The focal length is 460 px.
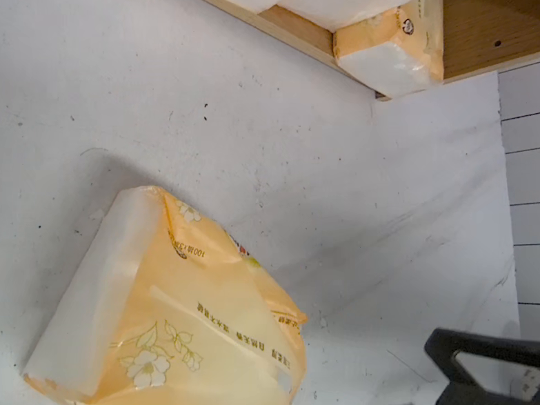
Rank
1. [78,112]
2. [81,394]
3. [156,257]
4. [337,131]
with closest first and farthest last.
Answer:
[81,394]
[156,257]
[78,112]
[337,131]

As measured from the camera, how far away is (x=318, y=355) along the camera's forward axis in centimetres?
36.8

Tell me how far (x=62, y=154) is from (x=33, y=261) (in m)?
0.050

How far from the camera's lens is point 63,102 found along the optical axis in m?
0.214

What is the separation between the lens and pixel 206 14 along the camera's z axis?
30.1cm

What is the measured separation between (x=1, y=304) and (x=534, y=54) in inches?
16.01

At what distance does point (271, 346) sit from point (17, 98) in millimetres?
156

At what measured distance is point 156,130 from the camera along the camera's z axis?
261 millimetres

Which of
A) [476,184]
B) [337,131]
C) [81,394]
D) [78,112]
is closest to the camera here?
[81,394]

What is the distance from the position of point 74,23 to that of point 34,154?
0.233ft

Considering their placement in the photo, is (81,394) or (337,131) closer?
(81,394)

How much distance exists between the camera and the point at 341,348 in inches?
15.52

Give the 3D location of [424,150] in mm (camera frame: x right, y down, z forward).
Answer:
(161, -56, 562)

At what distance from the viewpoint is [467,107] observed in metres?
0.688

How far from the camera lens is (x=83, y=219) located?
0.716ft

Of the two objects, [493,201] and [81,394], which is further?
[493,201]

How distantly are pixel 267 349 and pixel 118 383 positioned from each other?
6.8 centimetres

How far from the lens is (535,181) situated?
819mm

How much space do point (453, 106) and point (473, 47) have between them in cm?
22.6

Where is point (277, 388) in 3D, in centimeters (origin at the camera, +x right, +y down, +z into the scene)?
(0.1, 7.4, 21.2)

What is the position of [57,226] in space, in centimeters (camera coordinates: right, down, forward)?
(-10.1, 1.1, 20.7)

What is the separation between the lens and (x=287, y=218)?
353 millimetres

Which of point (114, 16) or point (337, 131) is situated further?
point (337, 131)
